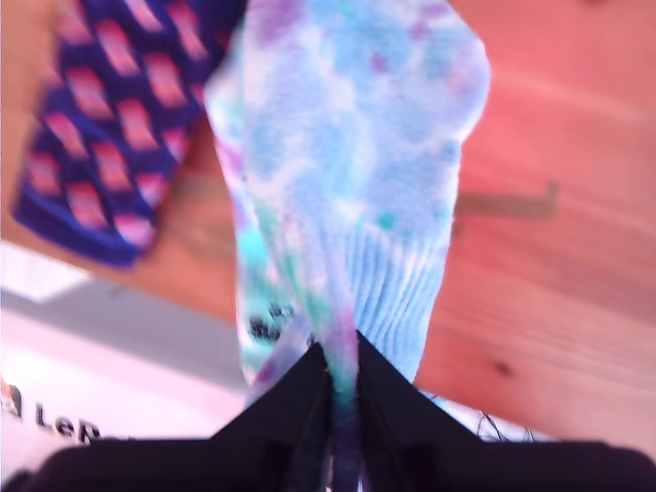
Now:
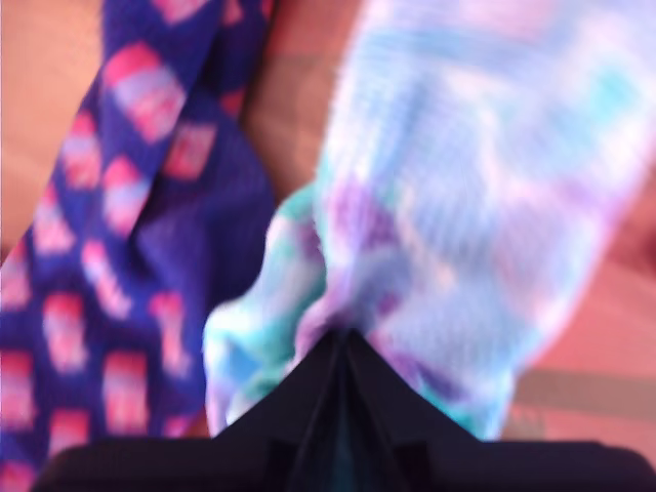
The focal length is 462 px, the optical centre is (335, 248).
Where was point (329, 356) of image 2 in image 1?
on the gripper
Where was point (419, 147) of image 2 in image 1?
out of view
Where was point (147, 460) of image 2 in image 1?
on the gripper
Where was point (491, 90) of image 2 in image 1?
out of view
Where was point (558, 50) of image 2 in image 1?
out of view
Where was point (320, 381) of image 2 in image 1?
on the gripper
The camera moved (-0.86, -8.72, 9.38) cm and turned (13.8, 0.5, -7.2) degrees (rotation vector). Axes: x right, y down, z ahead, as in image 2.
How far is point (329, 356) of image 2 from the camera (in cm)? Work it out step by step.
In image 1: it moves with the camera, so can't triangulate
Depth by eye ≈ 11.1 cm
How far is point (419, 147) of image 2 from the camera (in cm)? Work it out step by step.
In image 1: out of view, so can't triangulate
Depth by eye ≈ 11.9 cm
